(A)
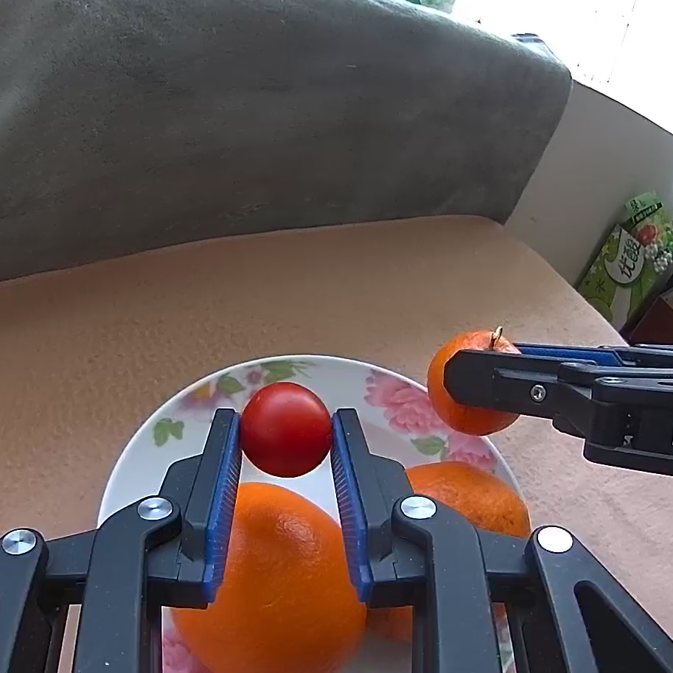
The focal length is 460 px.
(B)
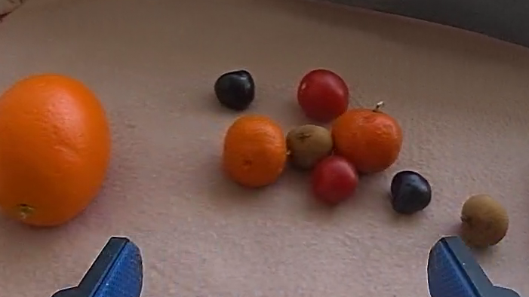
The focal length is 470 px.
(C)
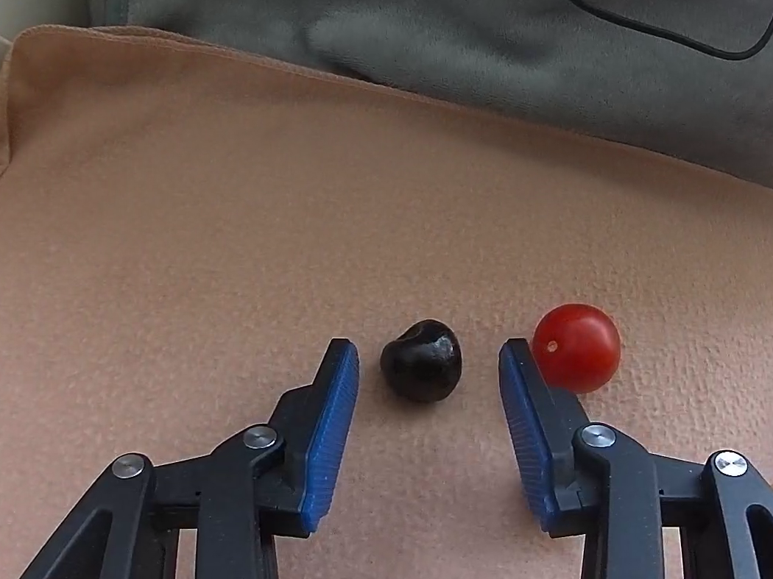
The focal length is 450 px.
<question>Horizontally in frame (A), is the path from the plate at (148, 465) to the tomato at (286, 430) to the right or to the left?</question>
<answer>Right.</answer>
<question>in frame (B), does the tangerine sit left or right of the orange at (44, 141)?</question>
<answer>Right.</answer>
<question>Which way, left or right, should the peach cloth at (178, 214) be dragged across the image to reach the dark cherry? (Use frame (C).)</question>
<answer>Right.</answer>
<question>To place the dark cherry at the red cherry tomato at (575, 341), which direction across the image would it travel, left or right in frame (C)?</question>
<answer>Right.</answer>
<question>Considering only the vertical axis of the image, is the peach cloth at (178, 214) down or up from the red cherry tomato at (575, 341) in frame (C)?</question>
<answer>Up.</answer>
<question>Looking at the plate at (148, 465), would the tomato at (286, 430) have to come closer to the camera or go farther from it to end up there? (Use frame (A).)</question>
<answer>Farther.</answer>
